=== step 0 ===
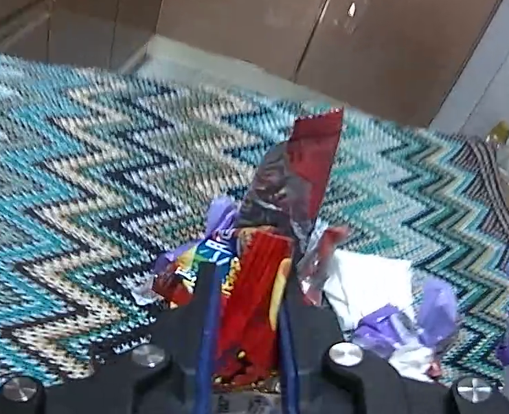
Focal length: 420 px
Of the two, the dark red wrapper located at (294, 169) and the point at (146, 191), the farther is the point at (146, 191).
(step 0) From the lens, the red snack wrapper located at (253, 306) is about 11cm away.
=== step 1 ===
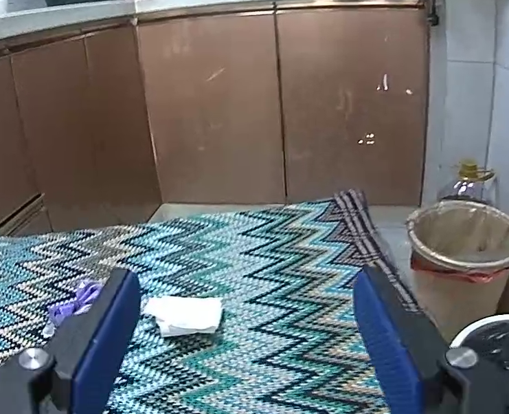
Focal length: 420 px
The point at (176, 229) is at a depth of 56cm.
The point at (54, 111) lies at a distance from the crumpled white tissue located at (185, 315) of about 68cm.
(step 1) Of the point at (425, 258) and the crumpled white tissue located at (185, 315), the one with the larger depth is the point at (425, 258).
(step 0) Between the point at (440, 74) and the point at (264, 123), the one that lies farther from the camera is the point at (440, 74).
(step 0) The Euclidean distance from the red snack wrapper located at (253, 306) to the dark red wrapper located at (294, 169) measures 5cm.
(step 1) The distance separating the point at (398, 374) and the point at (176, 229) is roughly 49cm.
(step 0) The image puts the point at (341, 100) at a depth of 123cm.
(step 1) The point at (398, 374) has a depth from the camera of 8cm.
